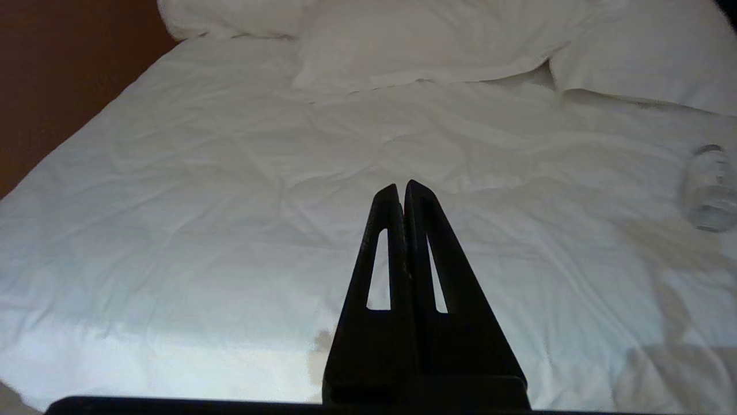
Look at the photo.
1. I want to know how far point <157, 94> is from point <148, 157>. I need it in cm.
27.3 centimeters.
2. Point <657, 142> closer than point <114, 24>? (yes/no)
Yes.
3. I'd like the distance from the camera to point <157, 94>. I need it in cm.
91.3 centimeters.
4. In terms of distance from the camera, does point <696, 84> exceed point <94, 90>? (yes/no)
No.
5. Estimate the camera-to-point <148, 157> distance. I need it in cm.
72.9 centimeters.
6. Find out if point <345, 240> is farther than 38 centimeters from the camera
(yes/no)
Yes.
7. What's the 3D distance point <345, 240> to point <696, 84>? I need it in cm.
81.8 centimeters.
